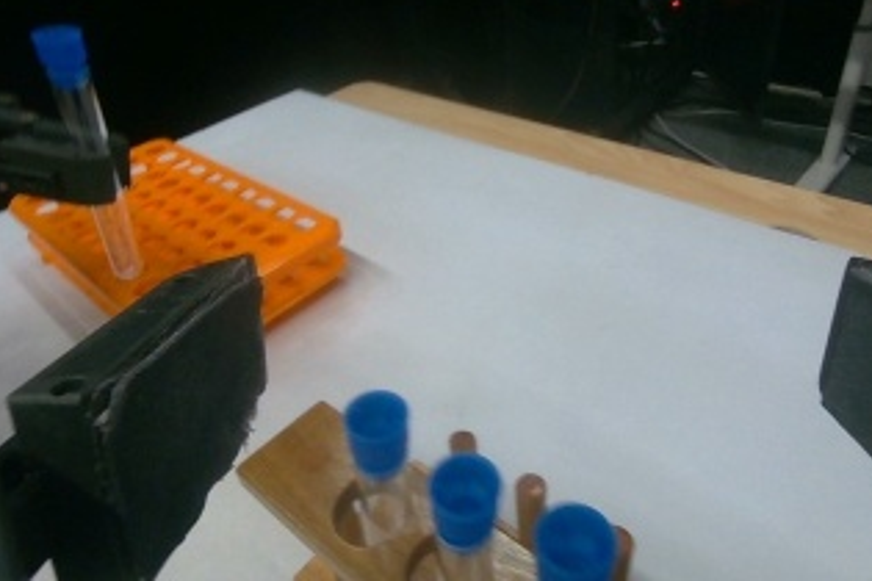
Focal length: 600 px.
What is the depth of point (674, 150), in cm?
181.2
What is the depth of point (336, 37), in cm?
153.1
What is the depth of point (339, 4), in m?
1.509
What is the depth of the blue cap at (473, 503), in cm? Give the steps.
True span ≈ 1.4 cm
Endpoints: (433, 503), (496, 503)
Span in pixels = 496 - 433 = 63 px
Distance = focal length × true span / span in pixels = 600 × 1.4 / 63 = 13.3 cm
